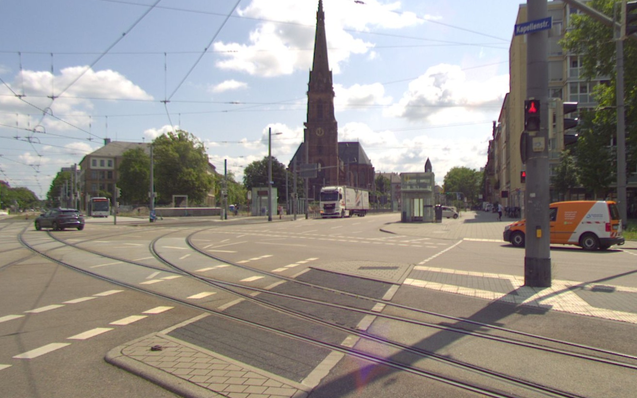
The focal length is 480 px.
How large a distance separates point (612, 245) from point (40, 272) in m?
17.5

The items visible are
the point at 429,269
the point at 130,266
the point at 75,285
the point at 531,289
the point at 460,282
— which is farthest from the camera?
the point at 130,266

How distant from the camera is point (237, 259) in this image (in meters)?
15.6

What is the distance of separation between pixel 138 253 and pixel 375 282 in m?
11.8

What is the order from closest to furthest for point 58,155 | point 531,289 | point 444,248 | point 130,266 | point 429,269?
point 531,289 → point 429,269 → point 130,266 → point 444,248 → point 58,155

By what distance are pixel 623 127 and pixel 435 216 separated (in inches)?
722

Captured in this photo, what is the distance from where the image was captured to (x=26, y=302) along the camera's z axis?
350 inches

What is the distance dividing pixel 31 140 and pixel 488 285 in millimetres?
29098

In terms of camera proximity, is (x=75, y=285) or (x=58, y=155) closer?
(x=75, y=285)

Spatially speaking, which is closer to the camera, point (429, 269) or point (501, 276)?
point (501, 276)

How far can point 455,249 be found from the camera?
19.7 meters

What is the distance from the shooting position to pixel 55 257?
1744 centimetres

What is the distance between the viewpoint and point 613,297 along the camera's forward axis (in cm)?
738

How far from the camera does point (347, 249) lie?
18802 mm

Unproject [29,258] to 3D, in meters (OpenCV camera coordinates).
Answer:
(-9.67, 1.95, 17.38)

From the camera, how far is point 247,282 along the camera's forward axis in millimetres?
10499

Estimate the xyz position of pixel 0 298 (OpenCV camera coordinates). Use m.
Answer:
(-5.71, 1.76, 9.36)

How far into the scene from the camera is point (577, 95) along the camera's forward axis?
156ft

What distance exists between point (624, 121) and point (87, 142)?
42.1m

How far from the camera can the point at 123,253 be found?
18290mm

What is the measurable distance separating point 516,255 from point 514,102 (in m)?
44.9

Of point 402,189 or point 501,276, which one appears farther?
point 402,189

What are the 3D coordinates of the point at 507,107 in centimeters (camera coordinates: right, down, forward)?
(2850, -1348, 7065)
